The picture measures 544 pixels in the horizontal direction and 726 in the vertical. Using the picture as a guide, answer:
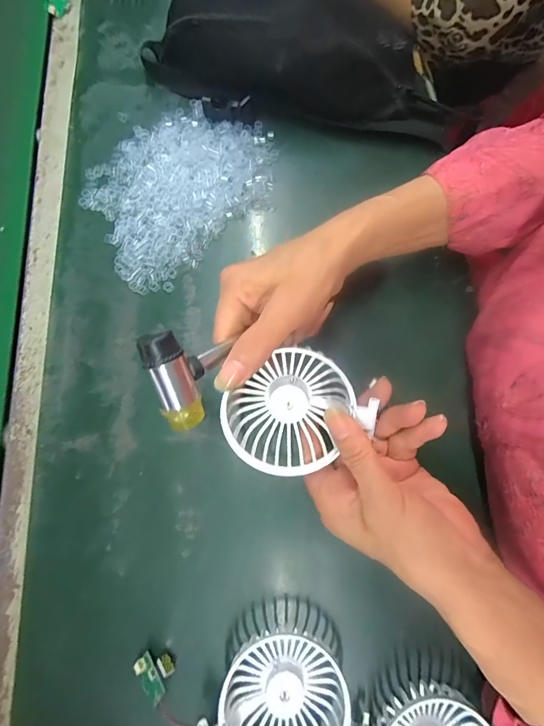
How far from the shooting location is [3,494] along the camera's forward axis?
0.341 m

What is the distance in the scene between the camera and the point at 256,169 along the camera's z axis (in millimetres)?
370

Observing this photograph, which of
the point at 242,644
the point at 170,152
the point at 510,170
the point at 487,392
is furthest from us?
the point at 170,152

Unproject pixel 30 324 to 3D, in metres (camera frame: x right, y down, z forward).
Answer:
(-0.228, -0.040, 0.362)

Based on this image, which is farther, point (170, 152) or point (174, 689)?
point (170, 152)

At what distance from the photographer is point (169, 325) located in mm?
355

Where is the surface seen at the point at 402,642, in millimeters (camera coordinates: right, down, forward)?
(108, 225, 316)

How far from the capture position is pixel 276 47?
32.0 cm

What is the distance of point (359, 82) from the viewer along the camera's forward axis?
0.342 metres

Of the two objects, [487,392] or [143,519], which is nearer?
[487,392]

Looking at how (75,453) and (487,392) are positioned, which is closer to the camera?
(487,392)

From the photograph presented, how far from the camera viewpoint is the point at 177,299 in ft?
1.182

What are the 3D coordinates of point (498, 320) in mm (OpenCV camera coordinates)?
(180, -36, 279)

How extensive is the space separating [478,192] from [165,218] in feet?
0.904

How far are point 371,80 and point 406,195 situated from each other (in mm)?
189

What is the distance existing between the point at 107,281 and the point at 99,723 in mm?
353

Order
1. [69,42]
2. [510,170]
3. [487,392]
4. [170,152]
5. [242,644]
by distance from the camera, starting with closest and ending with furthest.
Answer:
[510,170] < [487,392] < [242,644] < [170,152] < [69,42]

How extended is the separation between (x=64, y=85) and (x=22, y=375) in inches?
12.63

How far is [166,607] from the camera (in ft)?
1.052

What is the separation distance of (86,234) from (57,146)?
113 millimetres

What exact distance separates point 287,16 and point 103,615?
0.537 m

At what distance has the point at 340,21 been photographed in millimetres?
317

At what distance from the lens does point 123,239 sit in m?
0.361
